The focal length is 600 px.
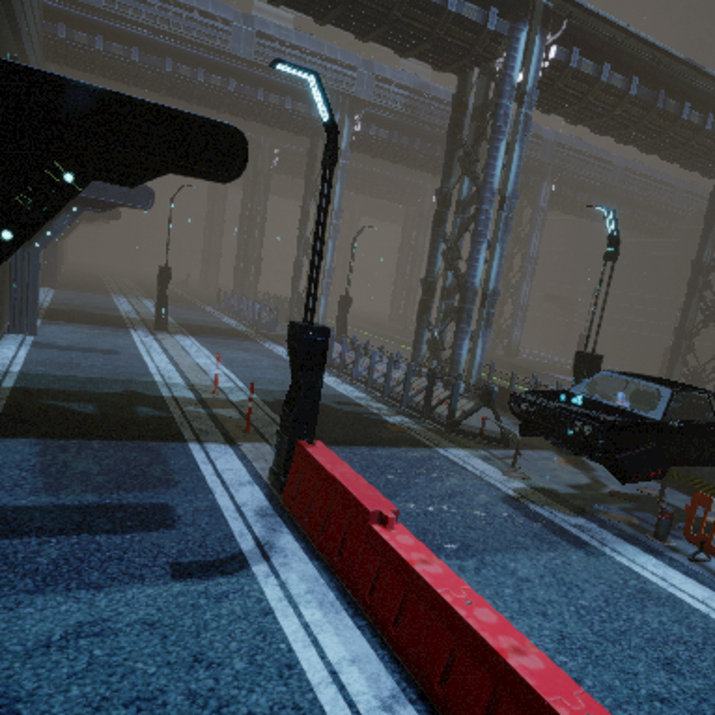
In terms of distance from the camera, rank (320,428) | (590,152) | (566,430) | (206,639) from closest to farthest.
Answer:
(206,639) → (566,430) → (320,428) → (590,152)

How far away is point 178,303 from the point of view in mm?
39293

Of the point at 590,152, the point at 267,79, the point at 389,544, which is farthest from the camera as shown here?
the point at 590,152

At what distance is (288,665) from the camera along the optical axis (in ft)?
15.9

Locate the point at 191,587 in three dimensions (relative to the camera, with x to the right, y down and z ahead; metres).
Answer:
(-1.62, 2.30, 5.91)

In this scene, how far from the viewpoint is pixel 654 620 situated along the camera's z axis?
20.6ft

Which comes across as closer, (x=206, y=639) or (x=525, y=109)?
(x=206, y=639)

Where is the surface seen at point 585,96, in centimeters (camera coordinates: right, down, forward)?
(752, -841, 1981)

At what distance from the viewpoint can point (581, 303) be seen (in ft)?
165

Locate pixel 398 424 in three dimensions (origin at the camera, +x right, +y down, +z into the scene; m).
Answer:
(1.05, 1.70, 14.44)

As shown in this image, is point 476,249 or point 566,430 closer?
point 566,430

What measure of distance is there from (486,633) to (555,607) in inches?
102

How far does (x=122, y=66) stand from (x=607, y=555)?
28504mm

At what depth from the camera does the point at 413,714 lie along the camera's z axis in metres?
4.43

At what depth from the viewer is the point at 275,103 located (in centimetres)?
3052

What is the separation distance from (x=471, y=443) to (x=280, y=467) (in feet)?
20.2

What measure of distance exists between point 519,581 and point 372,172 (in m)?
44.9

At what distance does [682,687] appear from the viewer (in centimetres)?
507

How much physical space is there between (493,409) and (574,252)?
4215cm

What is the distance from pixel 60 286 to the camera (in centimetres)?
3756

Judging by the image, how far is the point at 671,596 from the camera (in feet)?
22.8

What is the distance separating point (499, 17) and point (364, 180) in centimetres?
3134

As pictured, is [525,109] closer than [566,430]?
No
